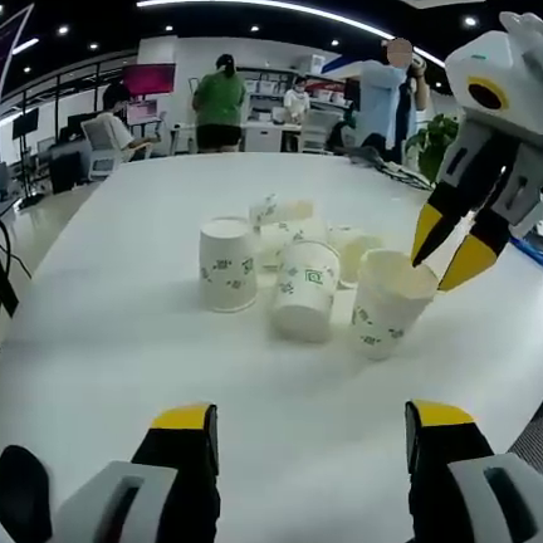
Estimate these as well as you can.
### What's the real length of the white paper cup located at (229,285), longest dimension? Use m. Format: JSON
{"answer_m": 0.10}

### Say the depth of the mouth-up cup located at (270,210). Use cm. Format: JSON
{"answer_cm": 40}

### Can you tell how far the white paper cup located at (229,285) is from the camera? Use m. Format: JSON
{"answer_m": 0.26}

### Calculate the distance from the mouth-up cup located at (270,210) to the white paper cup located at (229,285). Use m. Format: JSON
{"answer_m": 0.18}

